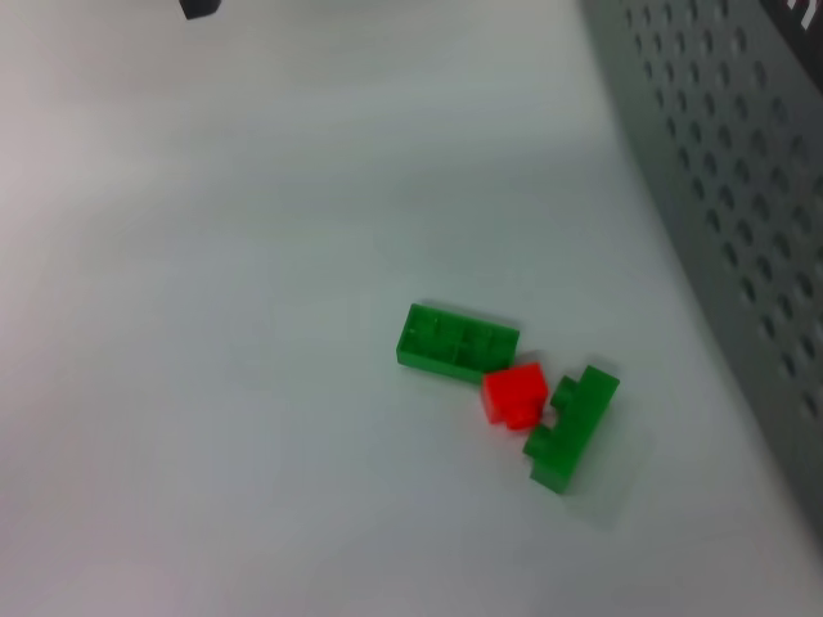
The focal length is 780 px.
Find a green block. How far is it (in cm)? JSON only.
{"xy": [444, 343], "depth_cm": 21.4}
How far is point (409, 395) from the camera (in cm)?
21.8
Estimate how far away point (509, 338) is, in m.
0.216
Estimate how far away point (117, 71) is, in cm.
27.5
